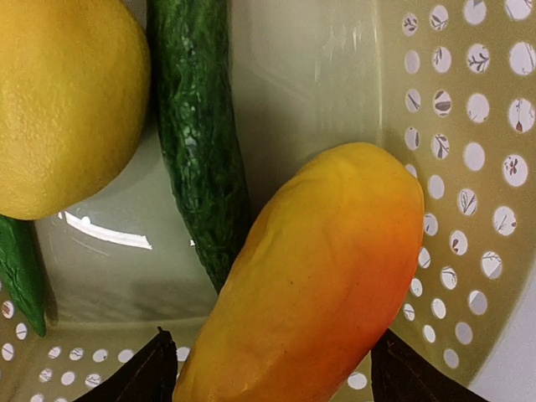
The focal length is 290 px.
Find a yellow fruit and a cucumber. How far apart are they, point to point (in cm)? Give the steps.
Yellow fruit: at (316, 286), depth ≈ 7.0 cm
Cucumber: at (187, 29), depth ≈ 6.6 cm
Offset across the image ≈ 7.6 cm
Depth offset = 7.0 − 6.6 = 0.4 cm
Distance = √(offset across the image² + depth offset²) = √(7.6² + 0.4²) = 7.6 cm
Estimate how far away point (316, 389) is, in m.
0.066
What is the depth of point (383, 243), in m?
0.076
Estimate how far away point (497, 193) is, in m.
0.064
